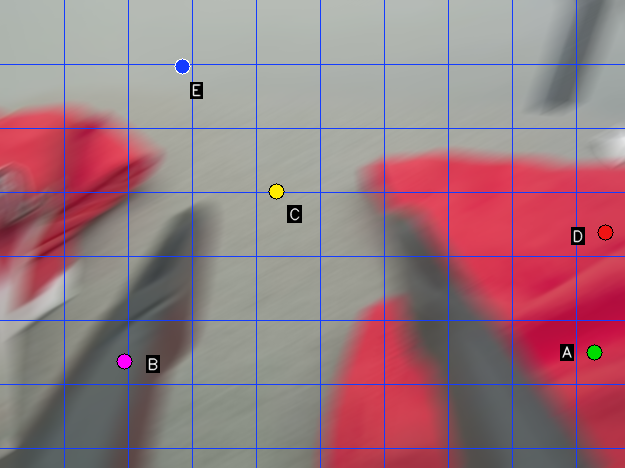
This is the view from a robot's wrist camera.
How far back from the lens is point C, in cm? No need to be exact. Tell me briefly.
Around 28 cm.
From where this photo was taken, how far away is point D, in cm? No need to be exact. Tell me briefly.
Point D sits about 22 cm away.
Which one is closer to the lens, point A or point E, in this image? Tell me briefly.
Point A, by the look of it.
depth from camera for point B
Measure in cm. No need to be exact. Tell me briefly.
It's about 7 cm away.
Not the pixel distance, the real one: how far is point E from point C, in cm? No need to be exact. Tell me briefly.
It's about 55 cm.
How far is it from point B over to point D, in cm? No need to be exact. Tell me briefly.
Just about 22 cm.
